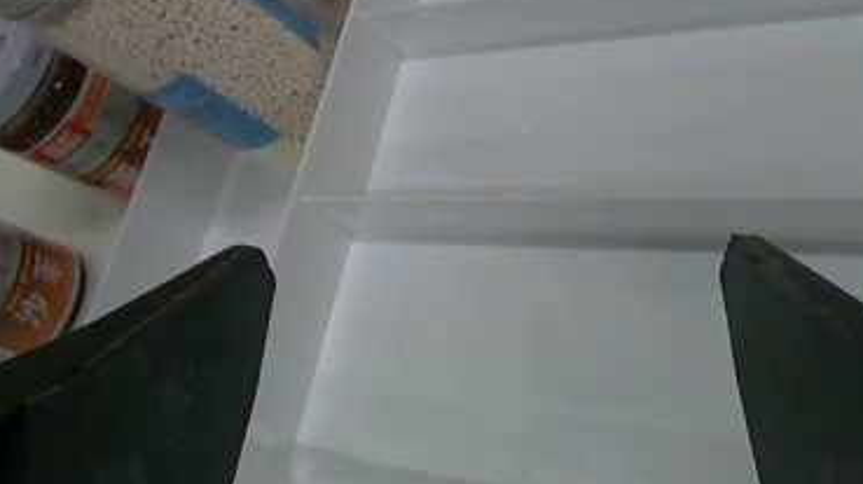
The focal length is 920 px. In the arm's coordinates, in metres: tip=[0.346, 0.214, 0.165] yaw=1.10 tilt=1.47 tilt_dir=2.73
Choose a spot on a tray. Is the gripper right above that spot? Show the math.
Tray: pixel (805, 3)
Going straight down, the gripper lands at: (772, 453)
Error right in the picture ≈ 0.037 m
Error up in the picture ≈ 0.136 m
Picture right, in the arm's axes = (cos(yaw), sin(yaw)) = (cos(1.10), sin(1.10)) = (0.454, 0.891)
Picture up, in the arm's axes = (-sin(yaw), cos(yaw)) = (-0.891, 0.454)
Move = error right × picture right + error up × picture up = 0.037 × (0.454, 0.891) + 0.136 × (-0.891, 0.454) = (-0.104, 0.095) m
Goal = tip + move = (0.346, 0.214) + (-0.104, 0.095) = (0.242, 0.309) m
Length of the move = √((-0.104)² + 0.095²) = 0.141 m
Lined up (within 0.02 m)? 0.141 ≥ 0.02, so no
